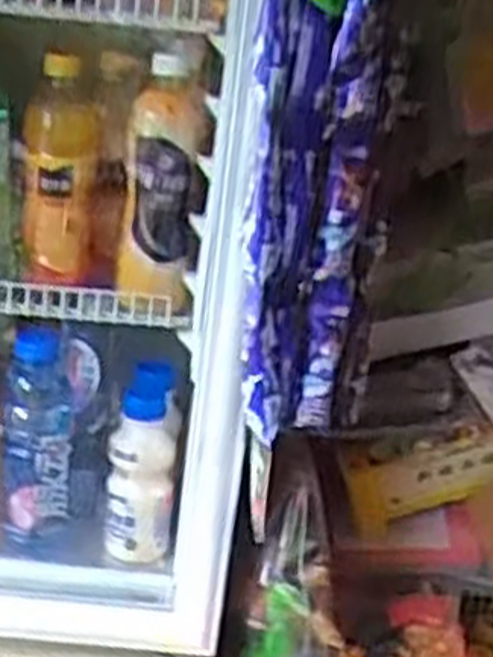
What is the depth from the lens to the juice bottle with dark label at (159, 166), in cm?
95.2
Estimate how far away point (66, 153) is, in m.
0.953
